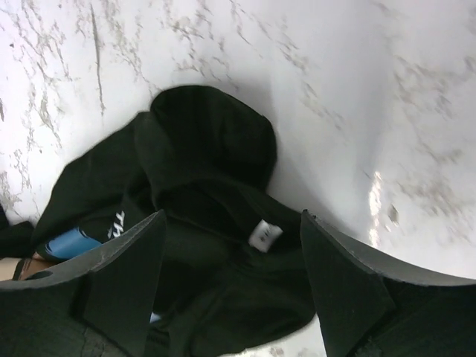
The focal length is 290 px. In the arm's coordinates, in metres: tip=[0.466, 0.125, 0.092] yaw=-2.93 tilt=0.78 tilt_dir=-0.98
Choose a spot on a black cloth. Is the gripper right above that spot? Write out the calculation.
Black cloth: pixel (194, 158)
Going straight down, the gripper lands at: (258, 199)
Error right in the picture ≈ -0.034 m
Error up in the picture ≈ 0.029 m
Picture right, in the arm's axes = (cos(yaw), sin(yaw)) = (cos(-2.93), sin(-2.93)) = (-0.978, -0.210)
Picture up, in the arm's axes = (-sin(yaw), cos(yaw)) = (0.210, -0.978)
Move = error right · picture right + error up · picture up = -0.034 · (-0.978, -0.210) + 0.029 · (0.210, -0.978) = (0.039, -0.021) m
Target = tip + move = (0.466, 0.125) + (0.039, -0.021) = (0.505, 0.104) m
Distance to move = √(0.039² + (-0.021)²) = 0.044 m
Lined up (within 0.02 m)? 0.044 ≥ 0.02, so no
